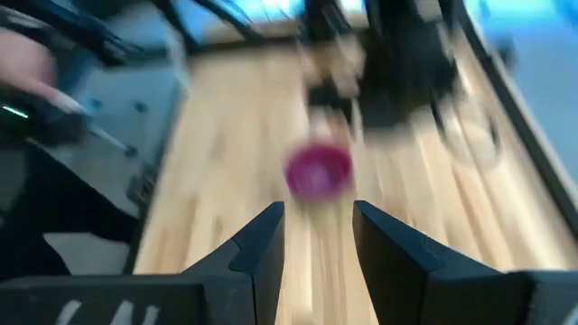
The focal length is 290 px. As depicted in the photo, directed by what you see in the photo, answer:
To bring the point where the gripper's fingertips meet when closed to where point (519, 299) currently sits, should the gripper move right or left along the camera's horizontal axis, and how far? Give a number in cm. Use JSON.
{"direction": "right", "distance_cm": 1.8}

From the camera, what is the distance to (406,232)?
0.077 m

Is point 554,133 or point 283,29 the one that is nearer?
point 554,133

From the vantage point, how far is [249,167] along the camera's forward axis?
0.611m

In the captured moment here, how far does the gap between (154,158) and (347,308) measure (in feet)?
1.619

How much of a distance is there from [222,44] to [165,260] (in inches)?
23.81

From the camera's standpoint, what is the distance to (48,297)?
35 millimetres

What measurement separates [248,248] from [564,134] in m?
0.740

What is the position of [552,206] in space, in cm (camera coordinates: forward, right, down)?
(48.9, 43.5, 7.4)

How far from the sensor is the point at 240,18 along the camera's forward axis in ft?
2.540

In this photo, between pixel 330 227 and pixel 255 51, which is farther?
pixel 255 51

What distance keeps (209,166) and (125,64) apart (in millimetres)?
495

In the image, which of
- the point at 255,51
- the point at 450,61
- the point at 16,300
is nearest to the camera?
the point at 16,300

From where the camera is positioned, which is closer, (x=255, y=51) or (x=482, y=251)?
(x=482, y=251)

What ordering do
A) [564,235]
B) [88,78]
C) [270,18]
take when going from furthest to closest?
[88,78]
[270,18]
[564,235]

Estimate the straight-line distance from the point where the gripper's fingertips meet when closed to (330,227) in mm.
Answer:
424

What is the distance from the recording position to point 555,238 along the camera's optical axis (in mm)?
460

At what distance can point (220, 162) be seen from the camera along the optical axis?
0.628 m

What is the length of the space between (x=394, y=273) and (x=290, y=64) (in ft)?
2.517

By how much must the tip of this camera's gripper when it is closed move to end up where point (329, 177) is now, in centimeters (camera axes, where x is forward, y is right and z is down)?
(43.2, 5.3, 0.9)

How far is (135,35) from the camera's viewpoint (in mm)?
862

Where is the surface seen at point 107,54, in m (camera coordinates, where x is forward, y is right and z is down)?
(0.820, -0.530, -0.306)

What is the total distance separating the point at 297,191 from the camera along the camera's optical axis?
0.531m

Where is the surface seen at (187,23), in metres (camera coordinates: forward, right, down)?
(0.750, -0.277, -0.361)

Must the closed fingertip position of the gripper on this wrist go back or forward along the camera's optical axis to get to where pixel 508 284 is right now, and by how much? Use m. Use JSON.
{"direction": "back", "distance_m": 0.071}

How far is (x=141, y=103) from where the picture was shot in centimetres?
200.9

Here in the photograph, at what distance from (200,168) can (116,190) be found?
4.218 feet
